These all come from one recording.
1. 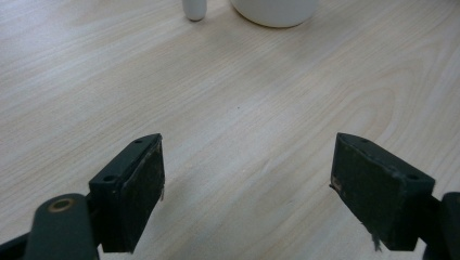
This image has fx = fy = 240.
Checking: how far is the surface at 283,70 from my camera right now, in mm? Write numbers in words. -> One hundred fifty-nine millimetres
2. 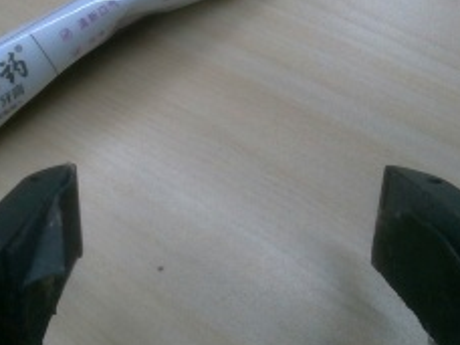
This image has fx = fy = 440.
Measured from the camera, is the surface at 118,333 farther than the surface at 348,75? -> No
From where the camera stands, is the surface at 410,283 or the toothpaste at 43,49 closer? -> The surface at 410,283
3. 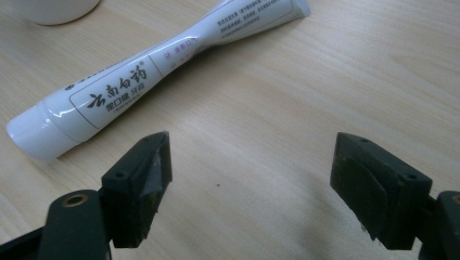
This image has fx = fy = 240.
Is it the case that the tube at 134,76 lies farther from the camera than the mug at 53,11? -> No
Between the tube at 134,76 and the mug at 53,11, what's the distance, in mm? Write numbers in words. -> One hundred twenty millimetres
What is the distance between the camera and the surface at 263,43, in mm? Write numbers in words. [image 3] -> One hundred sixty-eight millimetres
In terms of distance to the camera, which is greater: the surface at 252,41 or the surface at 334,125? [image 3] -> The surface at 252,41
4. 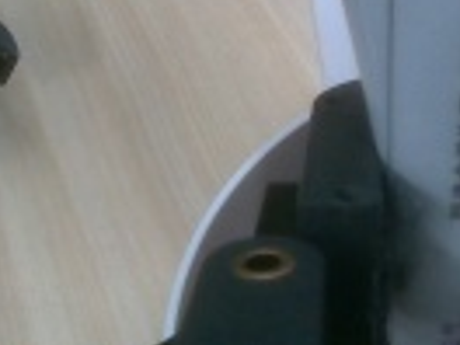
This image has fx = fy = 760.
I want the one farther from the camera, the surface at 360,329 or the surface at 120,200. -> The surface at 120,200
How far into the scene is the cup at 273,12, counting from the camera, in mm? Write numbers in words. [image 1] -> One hundred sixty-seven millimetres
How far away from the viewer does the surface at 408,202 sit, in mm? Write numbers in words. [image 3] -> Sixty-two millimetres
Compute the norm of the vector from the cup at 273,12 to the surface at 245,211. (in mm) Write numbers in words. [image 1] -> One hundred thirty-six millimetres
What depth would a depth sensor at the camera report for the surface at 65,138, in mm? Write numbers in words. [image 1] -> One hundred twenty-three millimetres
